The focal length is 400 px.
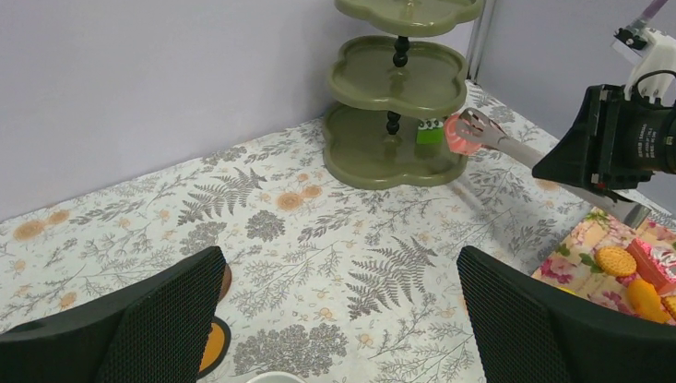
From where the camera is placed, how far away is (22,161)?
1.877 ft

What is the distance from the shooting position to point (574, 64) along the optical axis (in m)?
0.722

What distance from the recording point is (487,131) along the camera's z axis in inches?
21.87

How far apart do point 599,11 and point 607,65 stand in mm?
89

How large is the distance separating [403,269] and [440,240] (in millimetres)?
77

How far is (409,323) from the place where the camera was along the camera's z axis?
18.81 inches

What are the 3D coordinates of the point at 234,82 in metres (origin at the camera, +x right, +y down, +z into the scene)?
(-0.170, -0.179, 0.663)

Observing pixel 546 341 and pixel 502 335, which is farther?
pixel 502 335

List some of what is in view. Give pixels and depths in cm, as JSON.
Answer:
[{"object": "floral cloth", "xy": [325, 224], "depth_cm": 59.3}]

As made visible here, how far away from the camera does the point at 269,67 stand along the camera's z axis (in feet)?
2.226

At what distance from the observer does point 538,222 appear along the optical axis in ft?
1.927

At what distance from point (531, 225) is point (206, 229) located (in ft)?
1.592

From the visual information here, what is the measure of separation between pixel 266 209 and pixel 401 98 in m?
0.263

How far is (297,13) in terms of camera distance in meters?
0.645

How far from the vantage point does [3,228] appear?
1.967 feet

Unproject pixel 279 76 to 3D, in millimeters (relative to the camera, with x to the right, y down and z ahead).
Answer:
(-101, -200, 698)

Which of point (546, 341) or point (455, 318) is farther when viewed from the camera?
point (455, 318)

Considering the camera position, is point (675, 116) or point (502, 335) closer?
point (502, 335)
